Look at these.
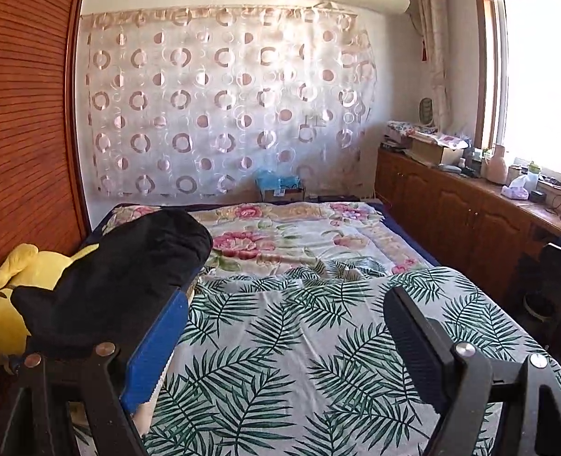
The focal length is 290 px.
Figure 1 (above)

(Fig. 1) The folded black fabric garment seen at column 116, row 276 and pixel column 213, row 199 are 1.9 meters apart.
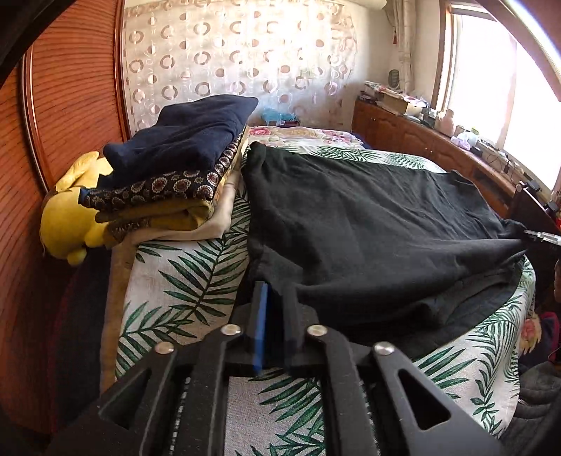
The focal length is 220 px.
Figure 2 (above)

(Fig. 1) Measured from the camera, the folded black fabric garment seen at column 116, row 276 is 0.3 meters away.
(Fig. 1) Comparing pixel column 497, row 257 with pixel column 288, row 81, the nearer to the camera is pixel column 497, row 257.
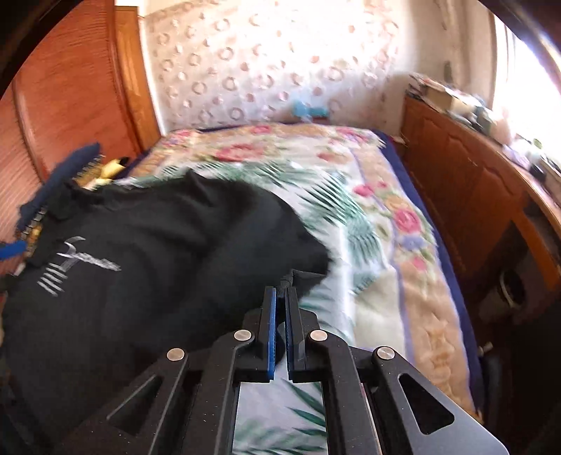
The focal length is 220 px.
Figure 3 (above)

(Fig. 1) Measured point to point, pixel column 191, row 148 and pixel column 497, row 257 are 2.0 meters apart.
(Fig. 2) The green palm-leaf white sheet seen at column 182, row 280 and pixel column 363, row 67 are 2.5 meters apart.
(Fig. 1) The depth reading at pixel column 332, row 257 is 1.1 meters.
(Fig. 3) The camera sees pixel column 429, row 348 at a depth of 0.3 meters.
